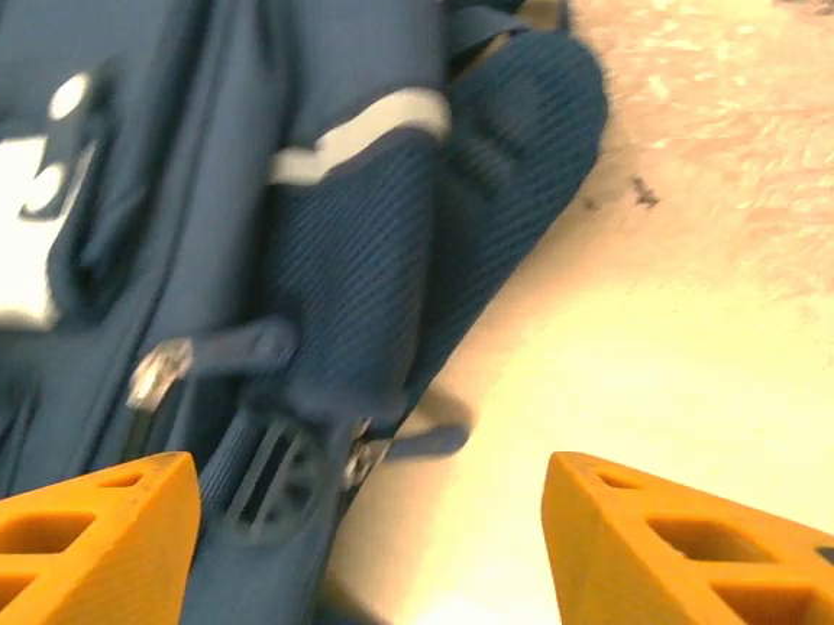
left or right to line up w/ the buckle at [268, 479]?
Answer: From what I can see, left.
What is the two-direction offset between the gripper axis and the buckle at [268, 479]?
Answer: It's 1.0 in to the left and 1.6 in down.
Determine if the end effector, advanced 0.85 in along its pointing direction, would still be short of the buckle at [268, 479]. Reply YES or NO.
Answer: YES.
